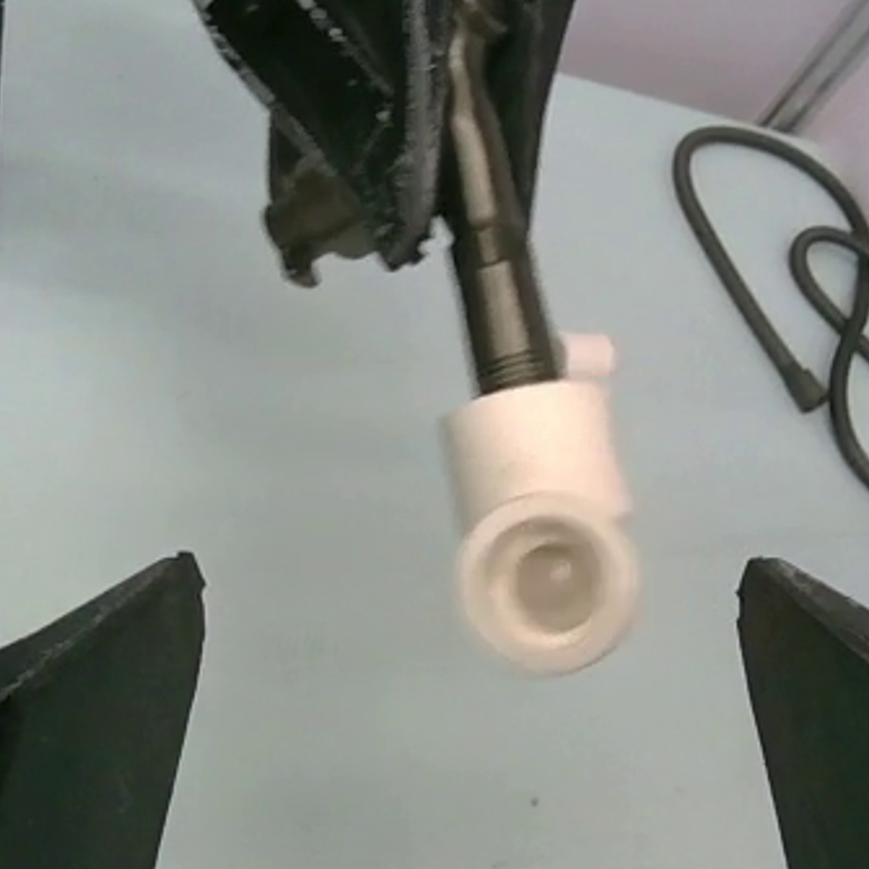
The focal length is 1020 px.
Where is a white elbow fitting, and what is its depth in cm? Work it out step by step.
Pixel: (546, 569)
Edge pixels: (525, 388), (560, 674)
Apparent size = sqrt((560 - 525)^2 + (674 - 388)^2) = 288 px
Real size: about 5.7 cm
Distance = focal length * real size / apparent size = 1020 * 5.7 / 288 = 20.2 cm
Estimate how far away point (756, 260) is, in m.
0.80
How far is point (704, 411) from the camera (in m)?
0.68
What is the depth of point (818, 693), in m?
0.11
